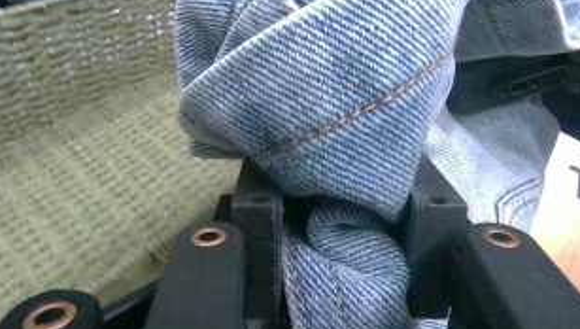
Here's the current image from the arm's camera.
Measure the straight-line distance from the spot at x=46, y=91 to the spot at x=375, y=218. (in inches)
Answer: roughly 15.4in
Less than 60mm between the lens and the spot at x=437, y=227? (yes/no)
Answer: no
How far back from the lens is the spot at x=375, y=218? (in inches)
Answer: roughly 3.3in
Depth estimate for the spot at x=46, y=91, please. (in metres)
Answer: roughly 0.378m
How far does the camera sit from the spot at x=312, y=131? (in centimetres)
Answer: roughly 7.3cm
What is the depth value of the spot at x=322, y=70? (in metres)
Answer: roughly 0.070m
